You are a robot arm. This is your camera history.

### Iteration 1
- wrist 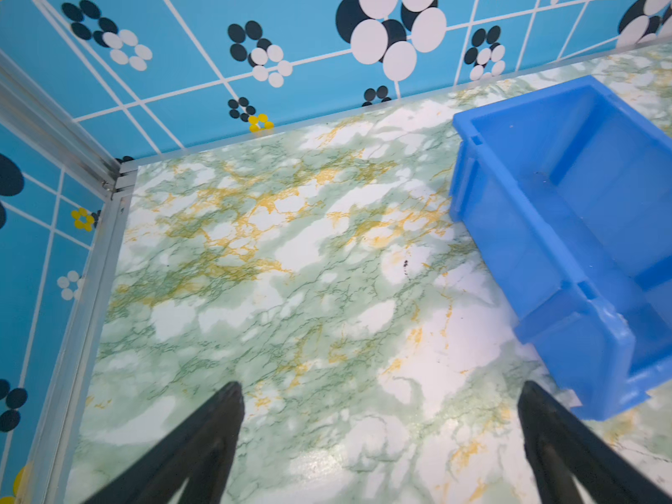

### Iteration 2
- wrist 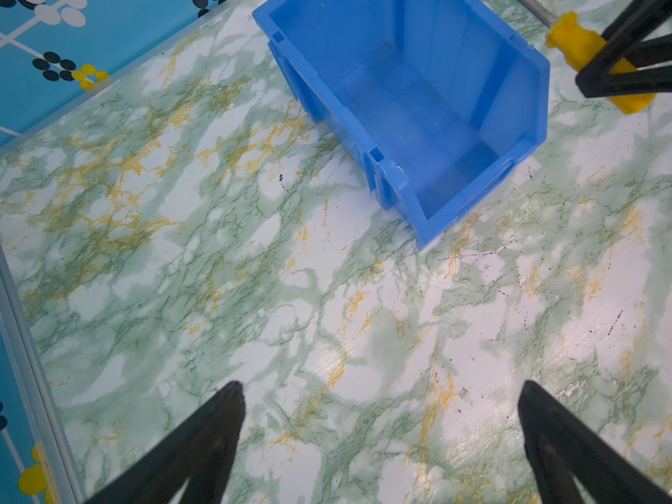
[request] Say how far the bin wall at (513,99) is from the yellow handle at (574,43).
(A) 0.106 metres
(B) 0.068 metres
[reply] A
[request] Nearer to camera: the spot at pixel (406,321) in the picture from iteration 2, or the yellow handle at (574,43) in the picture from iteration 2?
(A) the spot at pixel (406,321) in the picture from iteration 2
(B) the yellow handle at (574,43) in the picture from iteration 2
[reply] B
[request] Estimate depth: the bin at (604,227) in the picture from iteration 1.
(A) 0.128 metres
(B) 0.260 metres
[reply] B
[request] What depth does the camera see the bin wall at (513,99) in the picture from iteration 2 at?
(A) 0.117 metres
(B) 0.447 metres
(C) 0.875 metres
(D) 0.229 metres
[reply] D
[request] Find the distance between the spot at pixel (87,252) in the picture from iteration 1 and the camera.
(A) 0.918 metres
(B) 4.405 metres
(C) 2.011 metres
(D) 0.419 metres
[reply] D
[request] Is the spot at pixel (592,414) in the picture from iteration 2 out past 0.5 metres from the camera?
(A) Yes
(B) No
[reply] B
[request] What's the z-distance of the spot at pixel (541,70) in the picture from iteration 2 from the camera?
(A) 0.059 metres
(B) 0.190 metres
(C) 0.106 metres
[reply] B
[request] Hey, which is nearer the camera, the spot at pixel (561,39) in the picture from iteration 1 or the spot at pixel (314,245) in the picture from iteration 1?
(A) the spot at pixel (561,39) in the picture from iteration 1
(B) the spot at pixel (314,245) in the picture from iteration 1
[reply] B
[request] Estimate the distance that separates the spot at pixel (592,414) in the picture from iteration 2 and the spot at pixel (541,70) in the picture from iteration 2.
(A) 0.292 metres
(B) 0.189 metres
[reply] A
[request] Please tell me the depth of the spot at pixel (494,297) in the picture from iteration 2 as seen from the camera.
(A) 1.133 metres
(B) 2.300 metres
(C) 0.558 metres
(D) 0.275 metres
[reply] D
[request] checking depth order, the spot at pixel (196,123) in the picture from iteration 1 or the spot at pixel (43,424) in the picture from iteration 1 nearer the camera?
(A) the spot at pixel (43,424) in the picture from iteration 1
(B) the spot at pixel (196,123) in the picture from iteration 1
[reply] A
